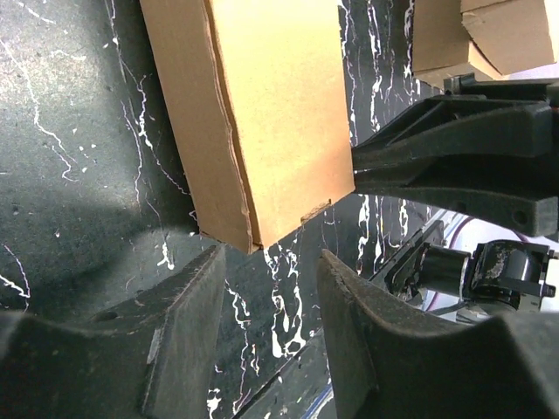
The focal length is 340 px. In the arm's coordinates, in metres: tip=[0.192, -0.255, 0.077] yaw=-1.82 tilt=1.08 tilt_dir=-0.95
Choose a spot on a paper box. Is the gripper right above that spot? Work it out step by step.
Paper box: pixel (515, 32)
Going straight down, the gripper lands at: (238, 248)
Error right in the image ≈ 0.328 m
Error up in the image ≈ 0.174 m
Image right, in the arm's axes = (cos(yaw), sin(yaw)) = (cos(-1.82), sin(-1.82)) = (-0.247, -0.969)
Image up, in the arm's axes = (-sin(yaw), cos(yaw)) = (0.969, -0.247)
Move = error right × image right + error up × image up = 0.328 × (-0.247, -0.969) + 0.174 × (0.969, -0.247) = (0.088, -0.361) m
Goal = tip + move = (0.192, -0.255) + (0.088, -0.361) = (0.280, -0.616) m
Distance to move = √(0.088² + (-0.361)²) = 0.372 m
Lined up (within 0.02 m)? 0.372 ≥ 0.02, so no
